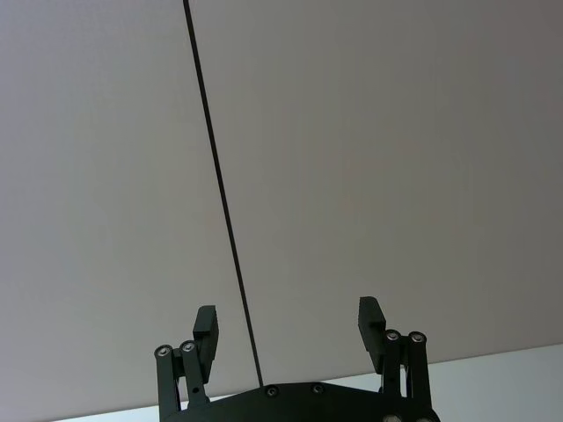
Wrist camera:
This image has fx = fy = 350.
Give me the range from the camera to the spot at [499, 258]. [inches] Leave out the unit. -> 13.2
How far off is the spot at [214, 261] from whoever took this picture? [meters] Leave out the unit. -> 0.334
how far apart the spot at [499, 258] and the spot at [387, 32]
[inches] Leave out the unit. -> 9.3
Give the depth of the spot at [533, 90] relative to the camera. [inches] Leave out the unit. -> 11.1
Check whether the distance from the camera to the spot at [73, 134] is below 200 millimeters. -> No
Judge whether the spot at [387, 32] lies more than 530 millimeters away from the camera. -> No
